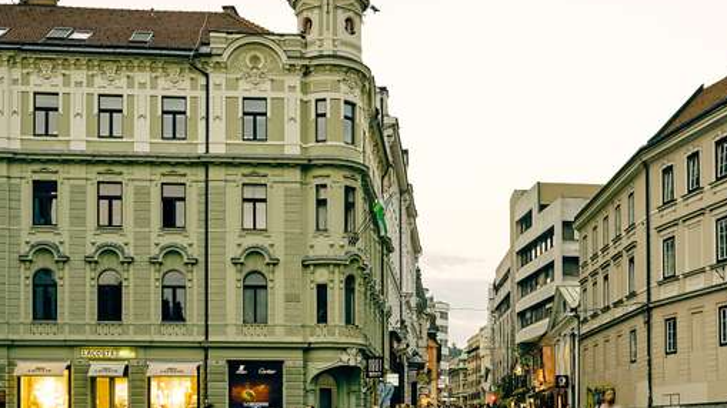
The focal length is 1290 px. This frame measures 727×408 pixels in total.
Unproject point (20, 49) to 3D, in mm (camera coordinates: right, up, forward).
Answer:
(-13268, 5998, 50259)

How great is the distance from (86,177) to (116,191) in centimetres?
128

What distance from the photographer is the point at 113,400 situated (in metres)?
50.4

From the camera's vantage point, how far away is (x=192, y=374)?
50267mm

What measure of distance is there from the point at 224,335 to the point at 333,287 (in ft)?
15.4

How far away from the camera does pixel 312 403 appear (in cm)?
5112

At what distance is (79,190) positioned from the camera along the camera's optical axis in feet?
166

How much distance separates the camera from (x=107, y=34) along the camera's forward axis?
173 feet

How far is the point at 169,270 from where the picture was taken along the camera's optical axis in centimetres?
5110

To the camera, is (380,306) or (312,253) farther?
(380,306)

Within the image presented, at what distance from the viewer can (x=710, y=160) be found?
45.8 m

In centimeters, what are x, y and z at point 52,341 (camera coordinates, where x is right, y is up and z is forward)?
(-1201, -532, 4998)

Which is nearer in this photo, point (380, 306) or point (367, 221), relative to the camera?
point (367, 221)

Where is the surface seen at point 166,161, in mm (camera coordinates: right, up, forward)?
(-7734, 1653, 50825)

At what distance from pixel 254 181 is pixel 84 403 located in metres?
10.8

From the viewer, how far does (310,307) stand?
51284 millimetres

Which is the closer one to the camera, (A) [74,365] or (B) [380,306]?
(A) [74,365]

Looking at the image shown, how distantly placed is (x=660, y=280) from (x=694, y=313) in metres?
4.06

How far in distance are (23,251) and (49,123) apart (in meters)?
5.11

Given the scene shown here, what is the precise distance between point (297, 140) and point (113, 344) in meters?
10.8

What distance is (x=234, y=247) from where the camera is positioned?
51006 millimetres
